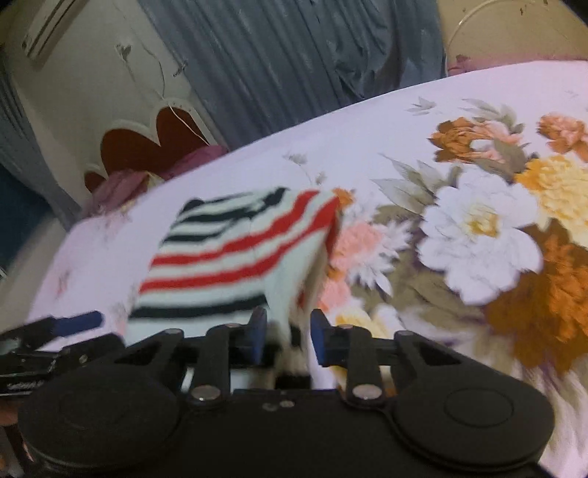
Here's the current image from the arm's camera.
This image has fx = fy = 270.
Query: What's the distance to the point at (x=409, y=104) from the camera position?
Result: 0.387 meters.
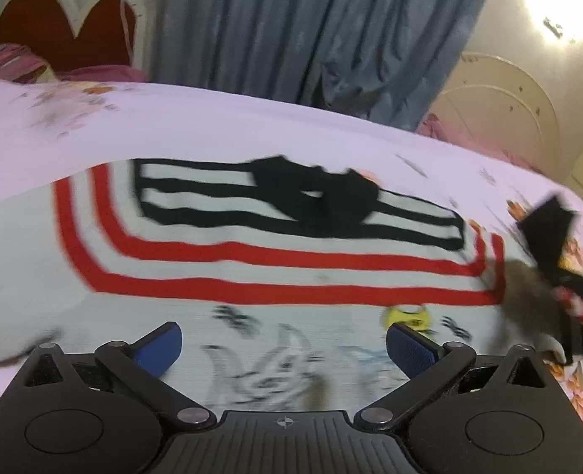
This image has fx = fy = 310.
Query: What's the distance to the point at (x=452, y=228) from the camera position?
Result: 0.355 meters.
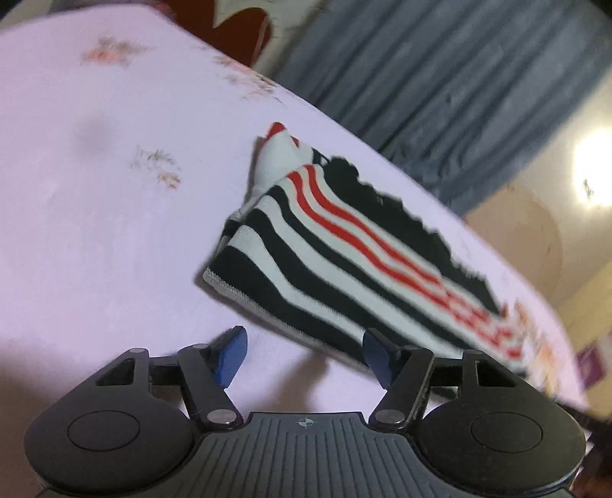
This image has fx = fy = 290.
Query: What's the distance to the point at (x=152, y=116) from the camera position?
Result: 0.209 meters.
